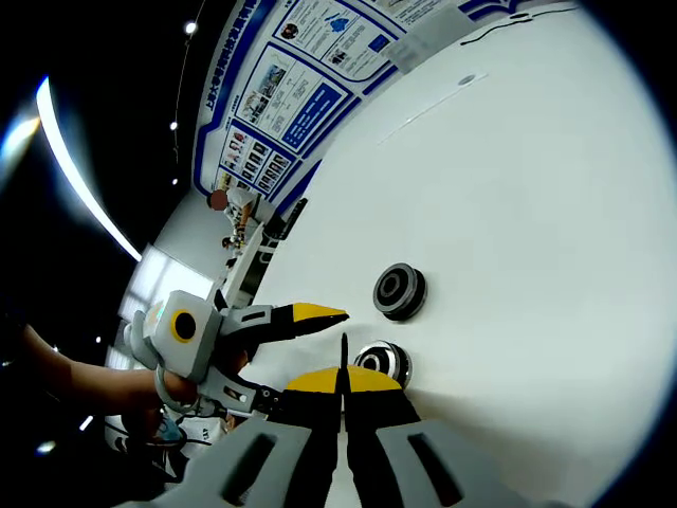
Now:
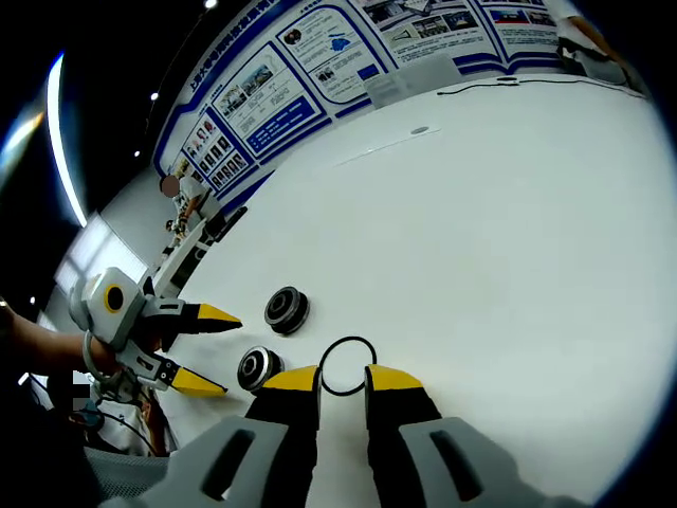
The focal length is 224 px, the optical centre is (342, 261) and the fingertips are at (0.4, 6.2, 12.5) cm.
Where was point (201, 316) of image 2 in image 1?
[298, 318]
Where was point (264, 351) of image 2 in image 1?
[387, 346]
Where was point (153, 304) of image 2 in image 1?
[233, 318]
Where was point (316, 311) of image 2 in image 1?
[436, 288]
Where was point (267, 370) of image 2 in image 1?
[395, 369]
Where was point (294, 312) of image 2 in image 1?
[414, 293]
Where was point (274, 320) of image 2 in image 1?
[389, 306]
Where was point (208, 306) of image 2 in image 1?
[304, 304]
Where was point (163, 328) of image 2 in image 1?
[250, 343]
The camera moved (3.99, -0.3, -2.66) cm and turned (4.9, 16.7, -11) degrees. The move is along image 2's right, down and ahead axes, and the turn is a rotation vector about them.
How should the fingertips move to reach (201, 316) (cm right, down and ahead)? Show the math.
Same point in image 1: (298, 318)
Lens distortion: too large to triangulate
Depth by eye ≈ 18.7 cm
Right of the camera ≈ -14.1 cm
Down from the camera ≈ 5.6 cm
Offset = (right, down, depth) - fingertips = (-14.1, 5.6, 18.7) - (0.4, 6.2, 12.5) = (-14.5, -0.6, 6.2) cm
If I closed now, would that point be between the fingertips? no
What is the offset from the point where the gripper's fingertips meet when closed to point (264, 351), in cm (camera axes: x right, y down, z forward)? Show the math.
Same point in image 1: (387, 346)
Lens distortion: too large to triangulate
Depth by eye ≈ 16.2 cm
Right of the camera ≈ -6.2 cm
Down from the camera ≈ 7.3 cm
Offset = (right, down, depth) - fingertips = (-6.2, 7.3, 16.2) - (0.4, 6.2, 12.5) = (-6.6, 1.1, 3.7) cm
If I closed now, would that point be between the fingertips? no
